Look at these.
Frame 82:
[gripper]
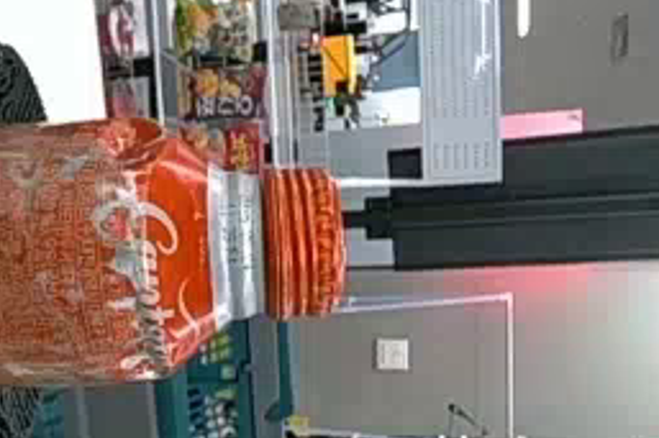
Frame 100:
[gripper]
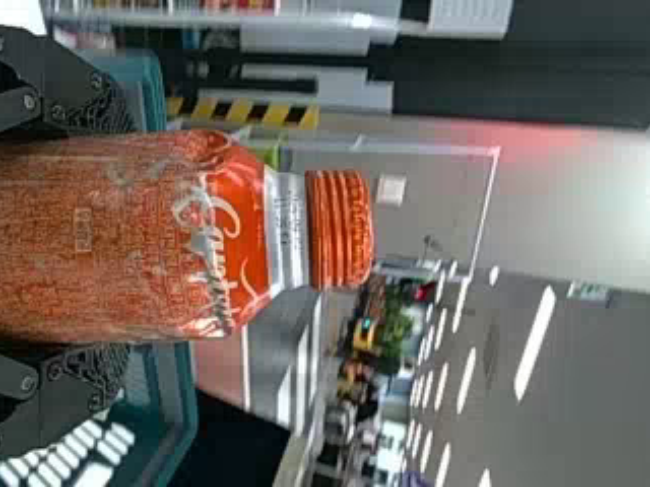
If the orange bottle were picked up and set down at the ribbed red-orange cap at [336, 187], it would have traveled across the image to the right.
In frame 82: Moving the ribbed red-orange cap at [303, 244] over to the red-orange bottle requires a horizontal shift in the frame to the left.
